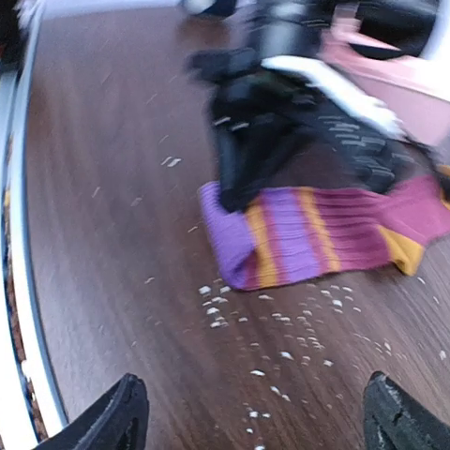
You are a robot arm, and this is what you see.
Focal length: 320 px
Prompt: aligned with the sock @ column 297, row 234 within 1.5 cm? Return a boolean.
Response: false

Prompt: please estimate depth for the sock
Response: 23.3 cm

